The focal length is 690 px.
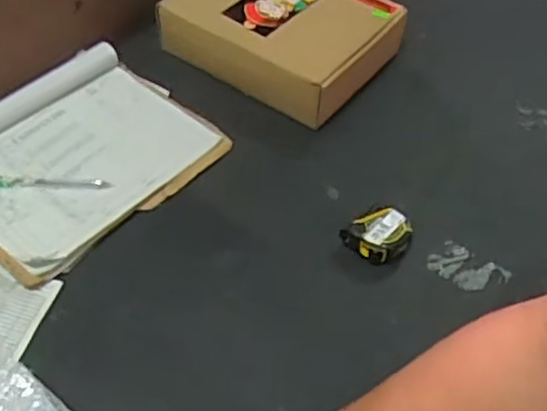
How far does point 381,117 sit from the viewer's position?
0.881 metres

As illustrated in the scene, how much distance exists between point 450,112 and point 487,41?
0.148 meters

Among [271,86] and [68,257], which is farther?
[271,86]

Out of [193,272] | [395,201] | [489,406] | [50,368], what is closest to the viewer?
[489,406]

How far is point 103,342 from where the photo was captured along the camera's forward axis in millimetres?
650

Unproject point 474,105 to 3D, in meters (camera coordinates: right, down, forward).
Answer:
(0.259, -0.129, 0.895)

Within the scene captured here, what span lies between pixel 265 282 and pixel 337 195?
15.0 cm

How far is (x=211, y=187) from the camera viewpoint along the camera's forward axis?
0.789 meters

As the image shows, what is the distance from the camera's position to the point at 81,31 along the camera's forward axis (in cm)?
86.4

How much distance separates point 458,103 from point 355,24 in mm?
168

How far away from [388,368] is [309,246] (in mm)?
165

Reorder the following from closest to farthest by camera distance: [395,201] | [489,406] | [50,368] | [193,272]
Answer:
[489,406] → [50,368] → [193,272] → [395,201]

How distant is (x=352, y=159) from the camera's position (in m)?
0.830

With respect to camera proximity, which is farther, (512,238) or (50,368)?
(512,238)

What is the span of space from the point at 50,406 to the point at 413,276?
0.386 metres

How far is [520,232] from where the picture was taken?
0.768m

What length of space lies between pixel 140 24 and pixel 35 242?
34.7 cm

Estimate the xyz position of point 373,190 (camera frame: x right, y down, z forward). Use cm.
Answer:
(11.6, -1.7, 79.9)

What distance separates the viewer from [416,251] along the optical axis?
74.1cm

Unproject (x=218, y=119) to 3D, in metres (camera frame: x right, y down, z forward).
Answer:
(-0.070, -0.108, 0.860)

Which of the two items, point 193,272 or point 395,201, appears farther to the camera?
point 395,201

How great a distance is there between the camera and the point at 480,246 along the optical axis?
0.750 meters

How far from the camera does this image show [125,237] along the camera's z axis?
0.729 m
